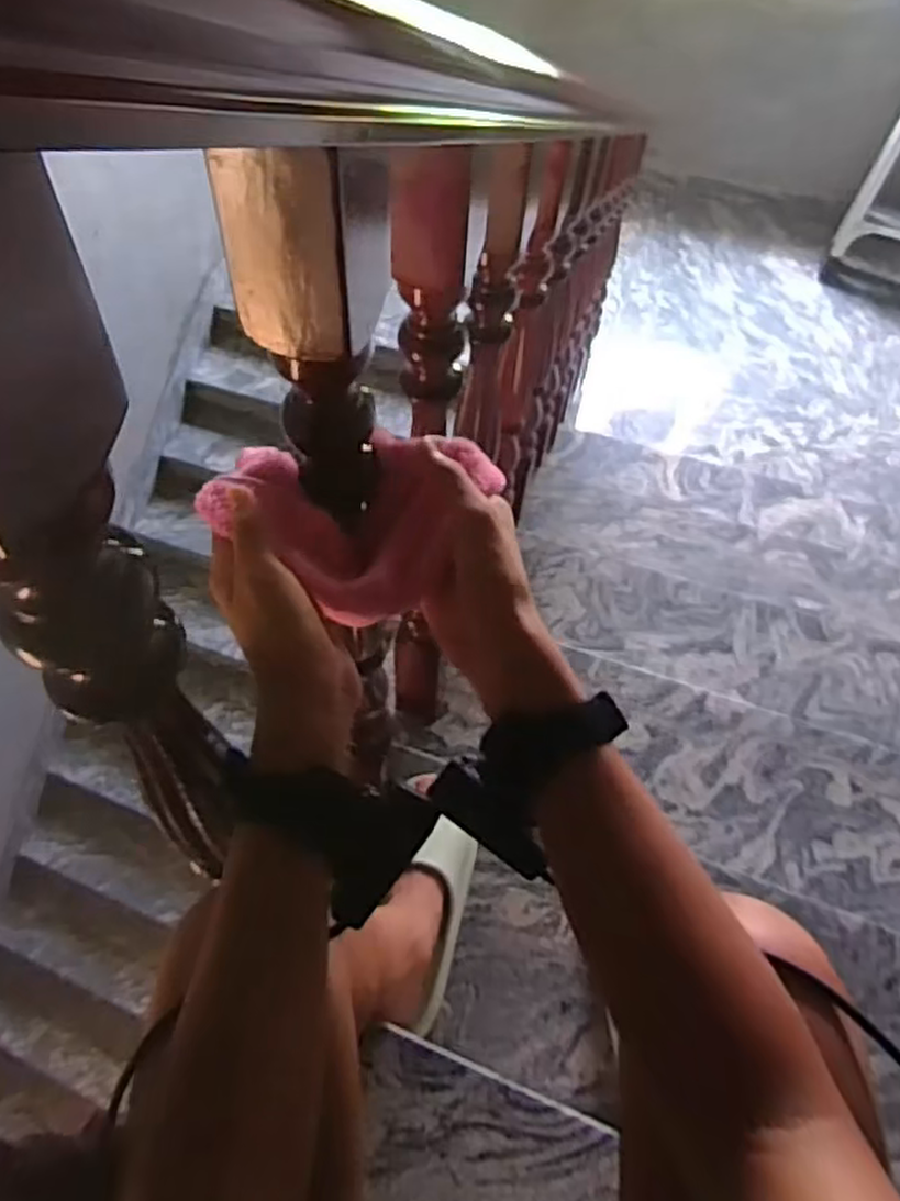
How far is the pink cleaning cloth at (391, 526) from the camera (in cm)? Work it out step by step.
Edges: (197, 495), (500, 495)
Physical size: about 17.2 cm
Size in the image = 500 - 197 = 303 px
Focal length: about 820 px
Distance from the camera = focal length * physical size / size in the image = 820 * 17.2 / 303 = 46.5 cm
